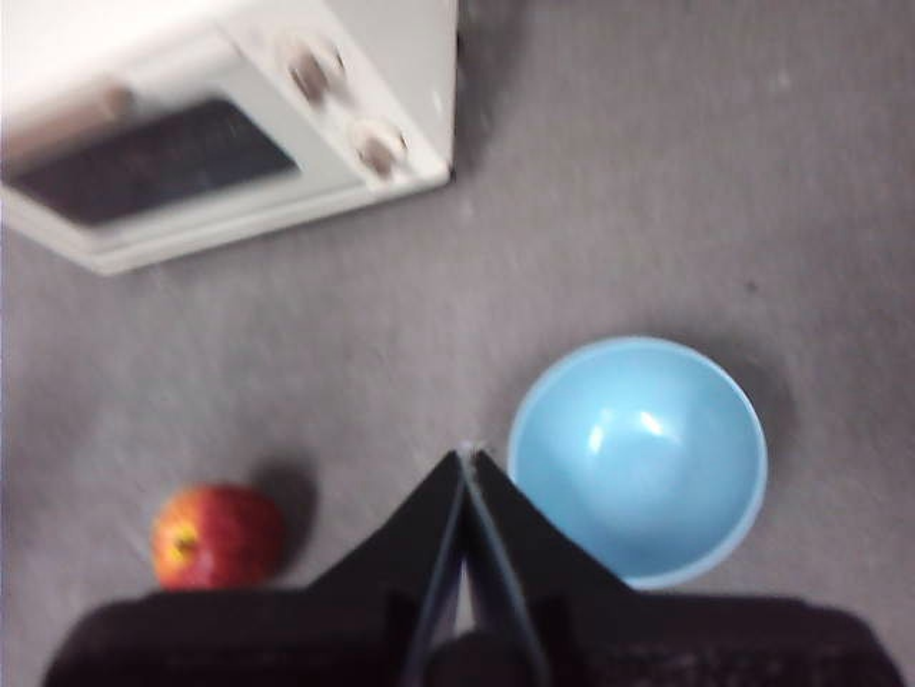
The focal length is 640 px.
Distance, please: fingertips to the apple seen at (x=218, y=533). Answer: 0.303 m
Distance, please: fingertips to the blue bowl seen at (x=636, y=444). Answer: 0.239 m
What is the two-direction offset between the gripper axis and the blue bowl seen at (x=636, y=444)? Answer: right 0.092 m, down 0.108 m
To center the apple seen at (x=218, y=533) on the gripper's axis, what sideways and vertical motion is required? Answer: left 0.148 m, down 0.172 m
